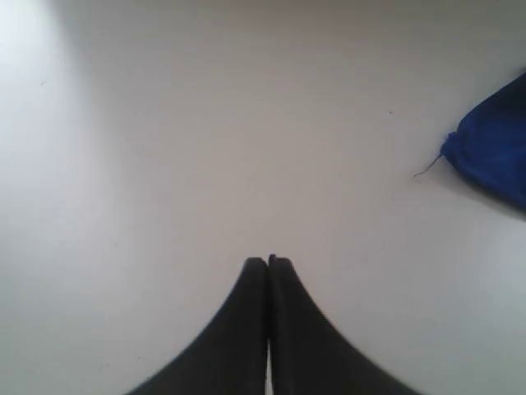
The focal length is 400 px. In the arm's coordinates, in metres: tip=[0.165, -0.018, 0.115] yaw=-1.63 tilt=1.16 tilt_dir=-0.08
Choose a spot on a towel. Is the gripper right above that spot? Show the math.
Towel: pixel (493, 157)
Where the gripper would land: below the image
Gap right in the image ≈ 0.189 m
Gap up in the image ≈ 0.182 m
Image right, in the arm's axes = (cos(yaw), sin(yaw)) = (cos(-1.63), sin(-1.63)) = (-0.059, -0.998)
Image up, in the arm's axes = (-sin(yaw), cos(yaw)) = (0.998, -0.059)
Move = gap right × image right + gap up × image up = 0.189 × (-0.059, -0.998) + 0.182 × (0.998, -0.059) = (0.170, -0.199) m
Target = tip + move = (0.165, -0.018) + (0.170, -0.199) = (0.335, -0.217) m
Length of the move = √(0.170² + (-0.199)²) = 0.262 m
Lined up (within 0.02 m)? 0.262 ≥ 0.02, so no
